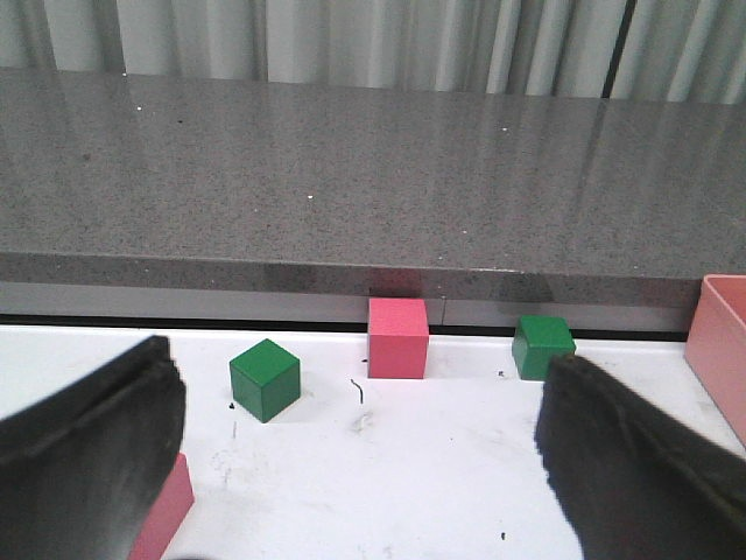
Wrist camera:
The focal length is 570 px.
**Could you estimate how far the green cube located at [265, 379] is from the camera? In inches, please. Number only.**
21

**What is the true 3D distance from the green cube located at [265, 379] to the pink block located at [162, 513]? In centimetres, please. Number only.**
14

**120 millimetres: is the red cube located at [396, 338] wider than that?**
no

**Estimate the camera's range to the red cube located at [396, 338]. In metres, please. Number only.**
0.57

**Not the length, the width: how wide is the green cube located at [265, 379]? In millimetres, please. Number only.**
74

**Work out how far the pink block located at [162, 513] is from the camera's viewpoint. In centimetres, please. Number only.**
42

